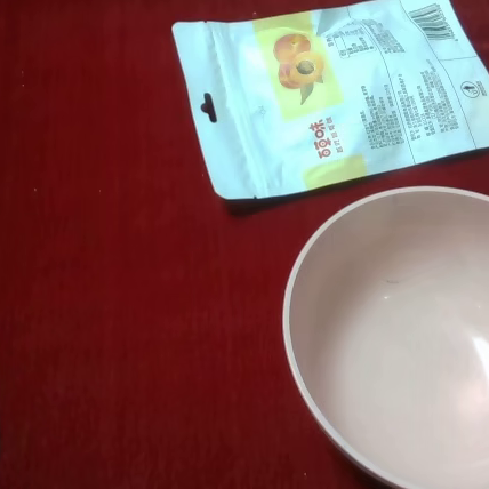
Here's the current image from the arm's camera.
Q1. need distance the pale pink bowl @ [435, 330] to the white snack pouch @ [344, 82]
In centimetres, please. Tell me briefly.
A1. About 17.0 cm apart.

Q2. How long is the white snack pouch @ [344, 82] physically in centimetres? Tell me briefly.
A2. close to 20.1 cm

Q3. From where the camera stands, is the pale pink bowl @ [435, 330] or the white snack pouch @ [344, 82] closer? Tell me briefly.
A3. The nearer one is the pale pink bowl.

